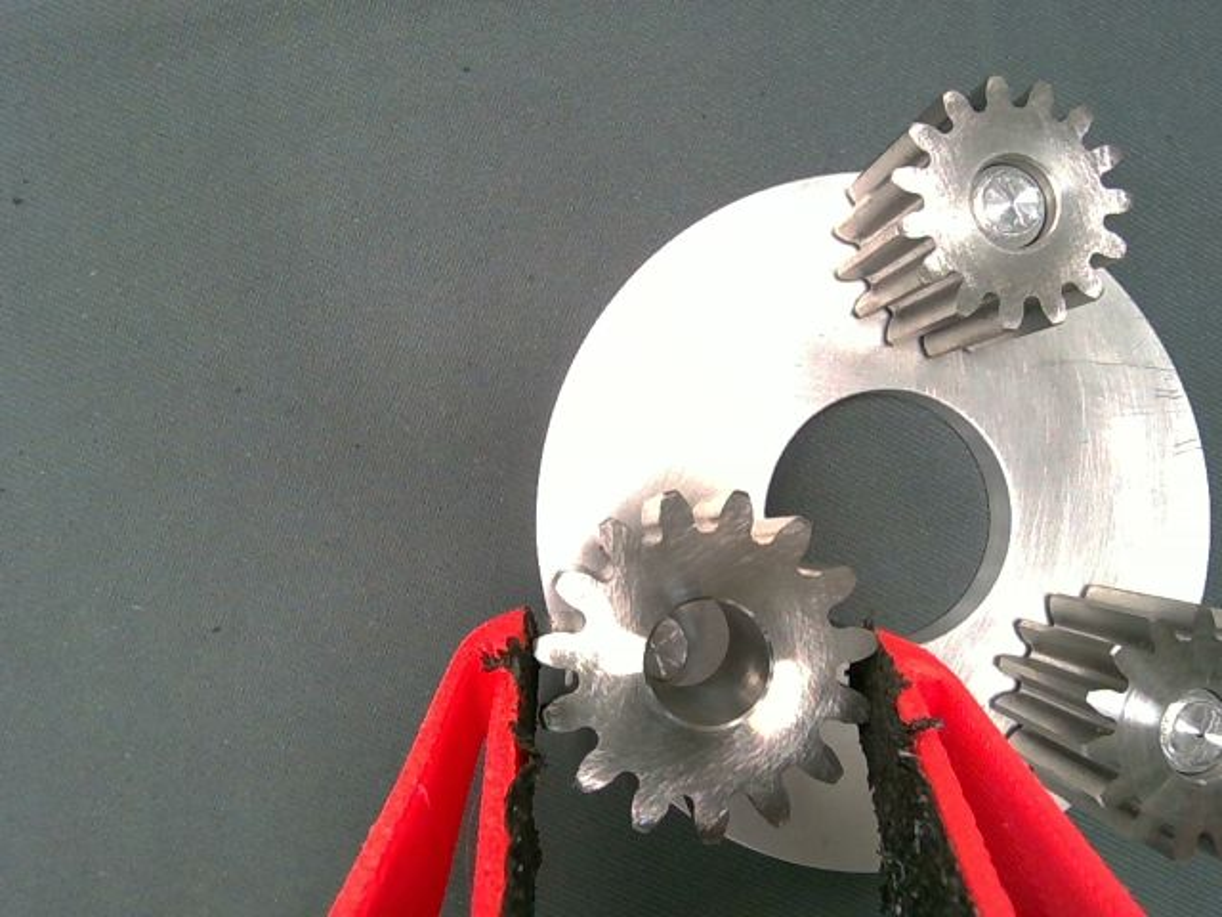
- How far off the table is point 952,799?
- 8.3 cm
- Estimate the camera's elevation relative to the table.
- 15.0 cm
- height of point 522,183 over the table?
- 0.0 cm
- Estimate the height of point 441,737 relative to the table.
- 7.3 cm
